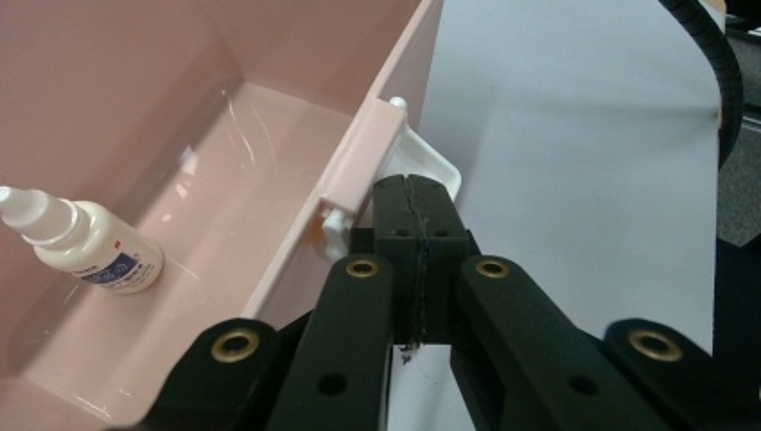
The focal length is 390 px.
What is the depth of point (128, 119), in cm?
21.7
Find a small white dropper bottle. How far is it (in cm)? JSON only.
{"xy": [85, 245], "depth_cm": 16.0}
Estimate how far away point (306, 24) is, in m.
0.209
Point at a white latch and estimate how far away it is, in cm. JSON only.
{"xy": [422, 162], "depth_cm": 10.7}
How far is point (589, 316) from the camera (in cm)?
20.6
